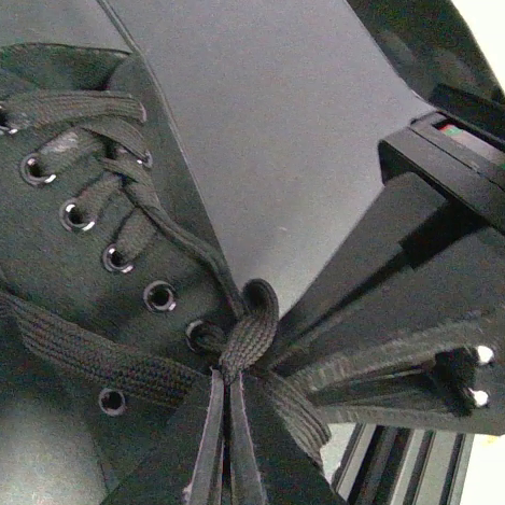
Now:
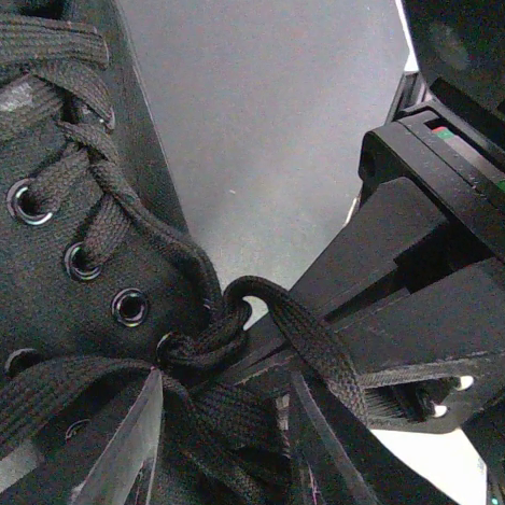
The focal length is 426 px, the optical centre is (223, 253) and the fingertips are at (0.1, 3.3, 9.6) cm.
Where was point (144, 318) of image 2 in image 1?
[173, 306]
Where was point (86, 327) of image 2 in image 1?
[121, 310]
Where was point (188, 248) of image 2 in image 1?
[203, 251]
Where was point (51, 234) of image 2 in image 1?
[92, 237]
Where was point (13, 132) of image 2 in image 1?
[63, 166]
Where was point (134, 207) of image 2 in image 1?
[158, 215]
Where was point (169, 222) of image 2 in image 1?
[195, 234]
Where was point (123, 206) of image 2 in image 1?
[150, 216]
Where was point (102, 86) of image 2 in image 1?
[138, 134]
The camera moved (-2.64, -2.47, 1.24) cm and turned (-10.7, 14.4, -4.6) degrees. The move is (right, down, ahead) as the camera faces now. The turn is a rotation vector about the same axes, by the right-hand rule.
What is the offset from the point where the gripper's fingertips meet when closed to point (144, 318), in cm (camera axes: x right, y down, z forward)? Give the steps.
In image 1: (173, 306)
Lens distortion: small
With the camera's turn undone = (173, 306) rotated by (10.7, -14.4, 4.6) degrees = (58, 218)
Parallax in y = 218 − 318 = -100 px
Pixels from centre = 218 − 253 = -35 px
Depth = (focal length × move down − pixels from centre × move ahead) ÷ parallax = (426 × (-2.47) − (-35) × 1.24) ÷ (-100) = (-1052.22 − (-43.4)) ÷ (-100) = -1008.82 ÷ (-100) = 10.1 cm
Right of the camera = (x − centre x) × depth ÷ focal length = (144 − 223) × 10.1 ÷ 426 = -1.9 cm
Down from the camera = (y − centre y) × depth ÷ focal length = (318 − 253) × 10.1 ÷ 426 = 1.5 cm
Offset = (right, down, depth) − fingertips = (-1.9, 1.5, 10.1) − (0.1, 3.3, 9.6) = (-2.0, -1.8, 0.5) cm
Would the fingertips close on that exact spot? maybe
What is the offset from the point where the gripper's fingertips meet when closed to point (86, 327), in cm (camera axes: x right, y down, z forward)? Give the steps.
In image 1: (121, 310)
Lens distortion: small
With the camera's turn undone = (121, 310) rotated by (10.7, -14.4, 4.6) degrees = (-3, 218)
Parallax in y = 218 − 327 = -109 px
Pixels from centre = 218 − 253 = -35 px
Depth = (focal length × move down − pixels from centre × move ahead) ÷ parallax = (426 × (-2.47) − (-35) × 1.24) ÷ (-109) = (-1052.22 − (-43.4)) ÷ (-109) = -1008.82 ÷ (-109) = 9.3 cm
Right of the camera = (x − centre x) × depth ÷ focal length = (86 − 223) × 9.3 ÷ 426 = -3.0 cm
Down from the camera = (y − centre y) × depth ÷ focal length = (327 − 253) × 9.3 ÷ 426 = 1.6 cm
Offset = (right, down, depth) − fingertips = (-3.0, 1.6, 9.3) − (0.1, 3.3, 9.6) = (-3.1, -1.7, -0.3) cm
Would the fingertips close on that exact spot? maybe
